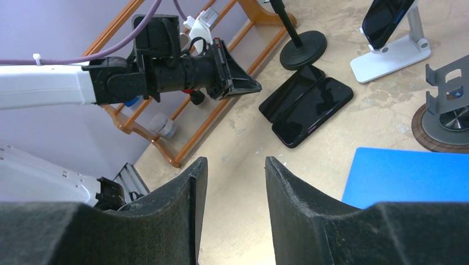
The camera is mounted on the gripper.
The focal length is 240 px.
Prompt: From the camera's own point of view, is the black glossy smartphone @ (x=305, y=78) toward its left or right?
Response: right

Prompt: Is the horizontal gap from the black glossy smartphone @ (x=305, y=78) to the left edge bigger than half the image width?
Response: yes

